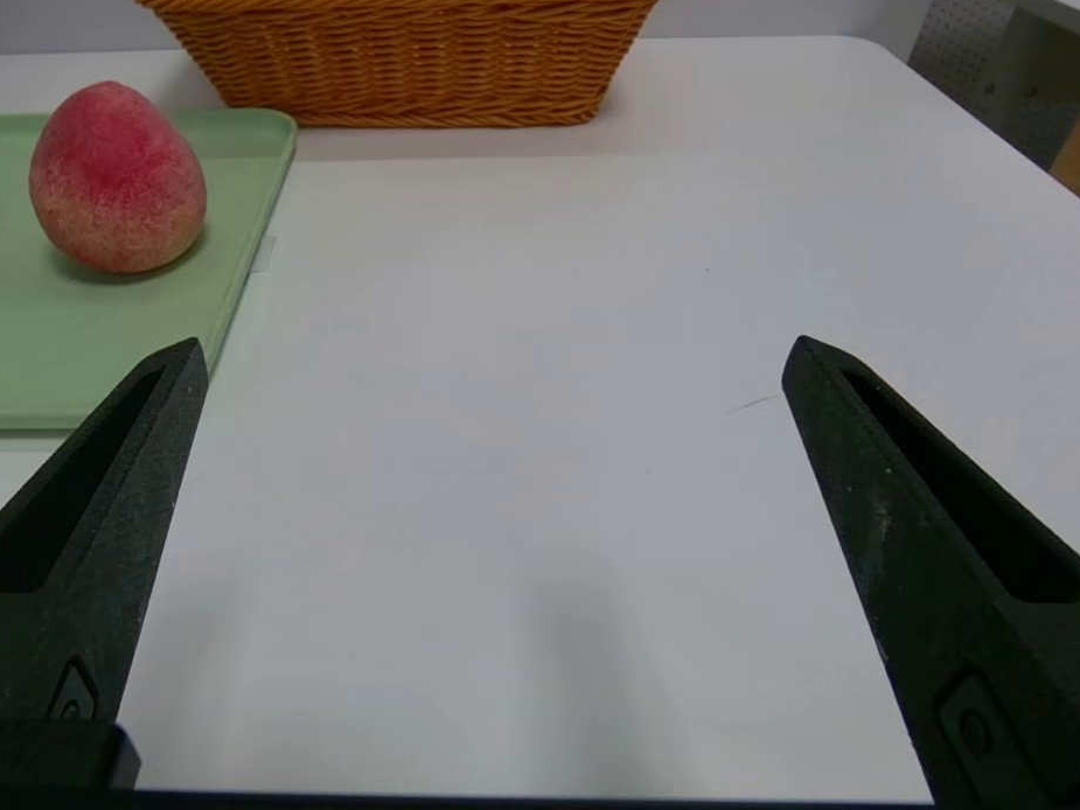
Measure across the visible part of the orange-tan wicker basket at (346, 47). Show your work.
Physical size ~ 24.2 cm
Opposite edges: (186, 48), (627, 48)
Apparent size = 627 - 186 = 441 px
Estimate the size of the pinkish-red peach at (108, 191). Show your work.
Physical size ~ 7.0 cm
Opposite edges: (55, 245), (173, 127)
Apparent size = sqrt((173 - 55)**2 + (245 - 127)**2) = 167 px
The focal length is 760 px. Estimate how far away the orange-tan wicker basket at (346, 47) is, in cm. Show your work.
Depth = focal length * physical size / apparent size = 760 * 24.2 / 441 = 41.7 cm
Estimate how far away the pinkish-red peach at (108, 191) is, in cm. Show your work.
Depth = focal length * physical size / apparent size = 760 * 7.0 / 167 = 31.9 cm
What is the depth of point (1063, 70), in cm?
74.3
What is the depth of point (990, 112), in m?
0.80
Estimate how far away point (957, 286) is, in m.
0.32
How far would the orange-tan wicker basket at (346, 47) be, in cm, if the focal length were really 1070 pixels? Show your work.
Depth = focal length * physical size / apparent size = 1070 * 24.2 / 441 = 58.7 cm
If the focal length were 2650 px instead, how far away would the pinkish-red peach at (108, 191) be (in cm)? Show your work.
Depth = focal length * physical size / apparent size = 2650 * 7.0 / 167 = 111.1 cm
